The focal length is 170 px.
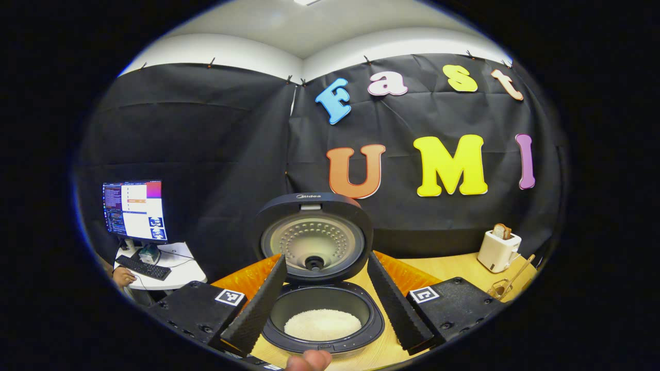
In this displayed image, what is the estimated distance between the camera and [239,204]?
2.548ft

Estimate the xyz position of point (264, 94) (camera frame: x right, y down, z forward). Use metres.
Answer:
(-0.393, -0.646, 0.794)

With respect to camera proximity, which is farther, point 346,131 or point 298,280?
point 346,131

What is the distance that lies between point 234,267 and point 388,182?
3.221 feet

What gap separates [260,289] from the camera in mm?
80

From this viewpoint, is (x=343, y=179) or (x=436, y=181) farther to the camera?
(x=343, y=179)

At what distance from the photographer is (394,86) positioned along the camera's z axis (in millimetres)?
615

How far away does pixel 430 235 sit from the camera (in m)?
0.57

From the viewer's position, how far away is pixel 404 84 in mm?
583

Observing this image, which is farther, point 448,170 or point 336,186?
point 336,186

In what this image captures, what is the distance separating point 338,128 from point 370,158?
0.27 m

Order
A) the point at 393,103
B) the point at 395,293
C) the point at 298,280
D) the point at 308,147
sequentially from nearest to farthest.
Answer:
the point at 395,293 → the point at 298,280 → the point at 393,103 → the point at 308,147

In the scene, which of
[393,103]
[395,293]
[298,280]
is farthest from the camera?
[393,103]

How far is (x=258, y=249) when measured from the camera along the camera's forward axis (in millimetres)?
254

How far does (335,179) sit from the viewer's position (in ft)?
2.65

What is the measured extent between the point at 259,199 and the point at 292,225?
27.12 inches

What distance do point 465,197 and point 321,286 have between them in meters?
0.62

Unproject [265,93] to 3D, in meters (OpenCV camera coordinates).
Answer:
(-0.388, -0.653, 0.798)

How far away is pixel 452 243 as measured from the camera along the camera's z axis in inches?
20.47

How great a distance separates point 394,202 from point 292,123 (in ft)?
2.60

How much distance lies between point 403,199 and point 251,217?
0.78m

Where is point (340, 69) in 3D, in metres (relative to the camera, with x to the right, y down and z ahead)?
(0.076, -0.840, 0.780)

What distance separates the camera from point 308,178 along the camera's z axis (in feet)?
2.88
